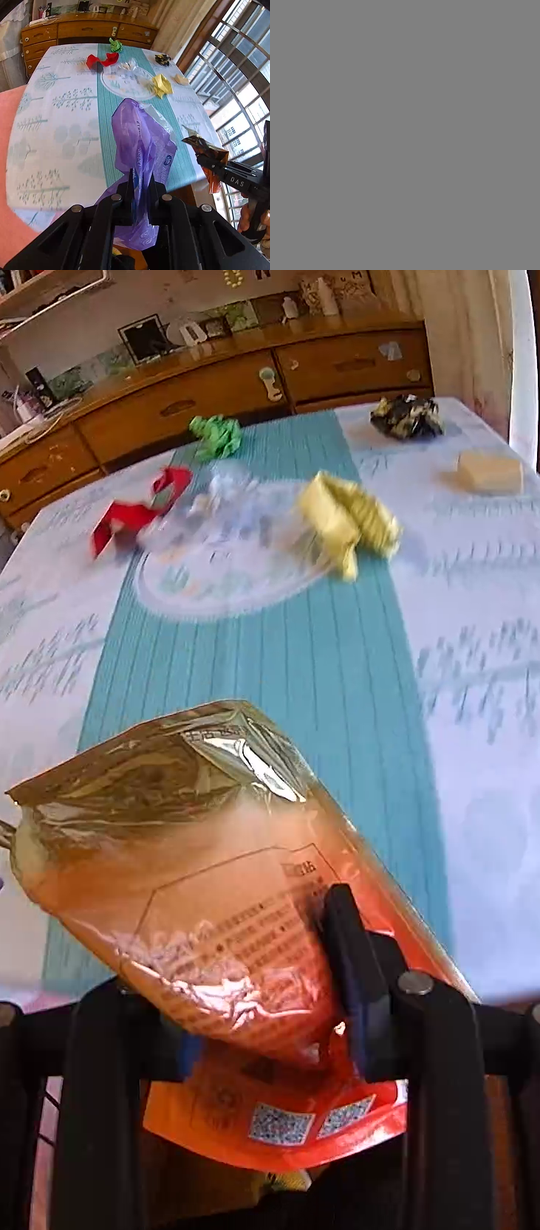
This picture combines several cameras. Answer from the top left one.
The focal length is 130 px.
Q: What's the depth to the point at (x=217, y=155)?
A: around 175 mm
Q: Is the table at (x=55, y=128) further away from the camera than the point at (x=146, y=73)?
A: no
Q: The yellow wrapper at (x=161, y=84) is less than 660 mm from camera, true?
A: yes
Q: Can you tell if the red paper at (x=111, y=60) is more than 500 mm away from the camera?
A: no
